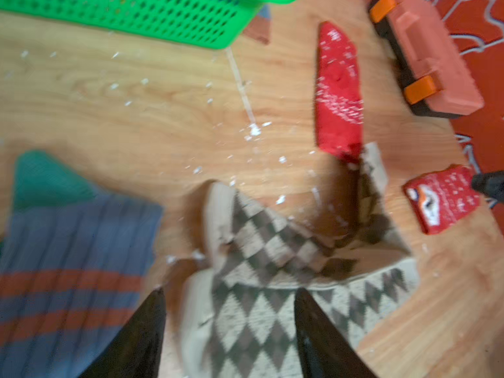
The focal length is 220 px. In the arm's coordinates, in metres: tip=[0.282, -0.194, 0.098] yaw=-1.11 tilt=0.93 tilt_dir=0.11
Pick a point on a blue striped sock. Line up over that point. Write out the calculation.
Blue striped sock: at (62, 284)
Going straight down, the gripper lands at: (183, 289)
Error right in the picture ≈ -0.071 m
Error up in the picture ≈ 0.005 m
Picture right, in the arm's axes = (cos(yaw), sin(yaw)) = (cos(-1.11), sin(-1.11)) = (0.445, -0.896)
Picture up, in the arm's axes = (-sin(yaw), cos(yaw)) = (0.896, 0.445)
Move = error right · picture right + error up · picture up = -0.071 · (0.445, -0.896) + 0.005 · (0.896, 0.445) = (-0.027, 0.066) m
Target = tip + move = (0.282, -0.194) + (-0.027, 0.066) = (0.255, -0.128) m
Length of the move = √((-0.027)² + 0.066²) = 0.071 m
Lined up before the move (within 0.02 m)? 0.071 ≥ 0.02, so no
